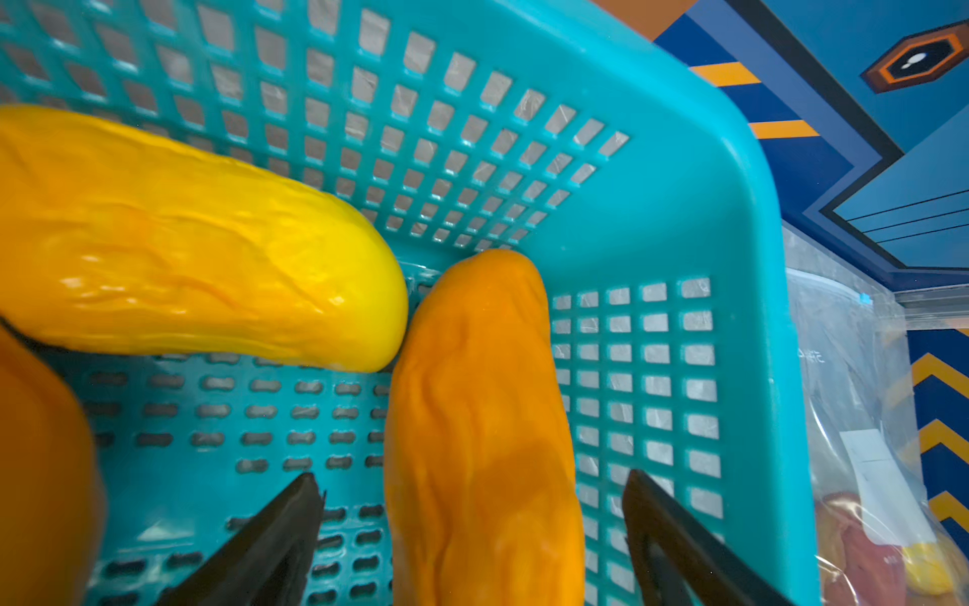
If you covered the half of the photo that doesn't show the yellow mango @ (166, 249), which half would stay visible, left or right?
left
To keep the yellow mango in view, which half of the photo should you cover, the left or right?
right
